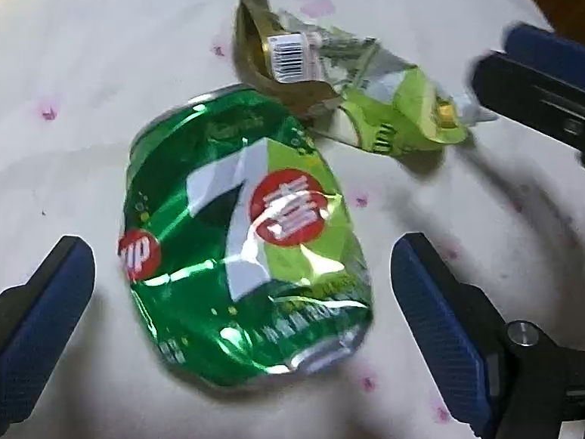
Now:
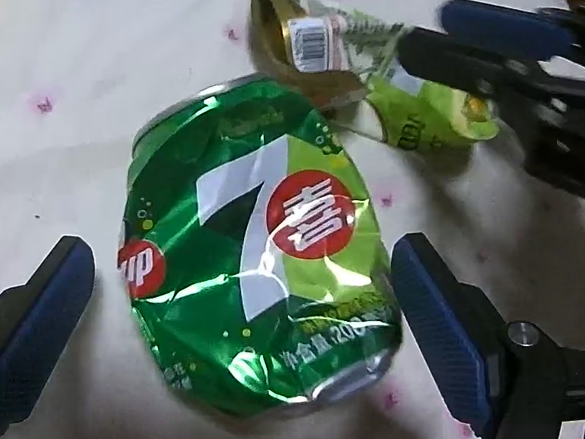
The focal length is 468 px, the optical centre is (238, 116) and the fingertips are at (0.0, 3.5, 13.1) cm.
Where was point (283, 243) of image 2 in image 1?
[264, 233]
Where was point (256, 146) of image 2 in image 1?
[239, 148]
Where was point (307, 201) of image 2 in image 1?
[285, 196]
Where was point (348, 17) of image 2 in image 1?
[324, 33]
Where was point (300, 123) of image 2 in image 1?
[278, 127]
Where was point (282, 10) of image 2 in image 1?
[262, 27]
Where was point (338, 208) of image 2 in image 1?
[313, 202]
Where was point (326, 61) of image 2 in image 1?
[303, 73]
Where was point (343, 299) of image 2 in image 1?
[318, 282]
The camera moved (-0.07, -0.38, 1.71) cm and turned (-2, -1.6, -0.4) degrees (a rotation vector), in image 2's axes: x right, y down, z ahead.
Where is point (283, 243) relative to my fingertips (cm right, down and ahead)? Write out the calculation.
Same point in image 1: (264, 233)
Lens distortion: small
With the camera's turn undone = (264, 233) rotated by (2, 1.6, 0.4) degrees = (276, 216)
Parallax in y = 216 − 243 = -27 px
Pixels from centre = 216 − 116 = 100 px
Depth = (focal length × move down − pixels from centre × move ahead) ÷ parallax = (468 × (-0.38) − 100 × 1.71) ÷ (-27) = (-177.84 − 171) ÷ (-27) = -348.84 ÷ (-27) = 12.9 cm
Right of the camera = (x − centre x) × depth ÷ focal length = (283 − 238) × 12.9 ÷ 468 = 1.2 cm
Down from the camera = (y − centre y) × depth ÷ focal length = (243 − 116) × 12.9 ÷ 468 = 3.5 cm
Offset = (right, down, depth) − fingertips = (1.2, 3.5, 12.9) − (0.0, 3.5, 13.1) = (1.2, 0.0, -0.2) cm
Between the fingers? yes
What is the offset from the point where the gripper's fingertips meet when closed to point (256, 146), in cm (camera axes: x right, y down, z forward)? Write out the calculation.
Same point in image 1: (239, 148)
Lens distortion: too large to triangulate
Depth ≈ 12.4 cm
Right of the camera = (x − centre x) × depth ÷ focal length = (256 − 238) × 12.4 ÷ 468 = 0.5 cm
Down from the camera = (y − centre y) × depth ÷ focal length = (146 − 116) × 12.4 ÷ 468 = 0.8 cm
Offset = (right, down, depth) − fingertips = (0.5, 0.8, 12.4) − (0.0, 3.5, 13.1) = (0.5, -2.7, -0.7) cm
Between the fingers? no
